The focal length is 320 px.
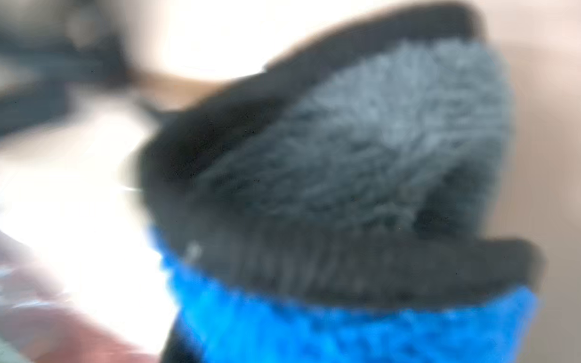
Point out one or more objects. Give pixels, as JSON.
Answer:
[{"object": "cloth", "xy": [339, 204]}]

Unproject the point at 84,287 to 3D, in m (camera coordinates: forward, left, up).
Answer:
(0.193, 0.111, -0.055)

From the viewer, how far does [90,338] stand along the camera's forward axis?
0.643ft

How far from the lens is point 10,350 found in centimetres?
23.7

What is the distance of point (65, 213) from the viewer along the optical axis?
191 millimetres

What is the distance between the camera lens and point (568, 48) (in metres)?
0.081

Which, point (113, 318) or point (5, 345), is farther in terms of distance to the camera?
point (5, 345)

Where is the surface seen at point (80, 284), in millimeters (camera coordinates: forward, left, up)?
(194, 113, -54)

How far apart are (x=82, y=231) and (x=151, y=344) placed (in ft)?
0.218

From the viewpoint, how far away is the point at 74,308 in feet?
0.653

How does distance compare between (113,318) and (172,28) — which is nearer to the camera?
(172,28)

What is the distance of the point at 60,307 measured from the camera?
205 millimetres

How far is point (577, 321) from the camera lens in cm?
8.3

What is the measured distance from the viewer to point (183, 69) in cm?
12.9

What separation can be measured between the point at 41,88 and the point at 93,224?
0.101 meters

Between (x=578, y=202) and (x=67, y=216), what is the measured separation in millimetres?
230

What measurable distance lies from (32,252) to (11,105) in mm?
150
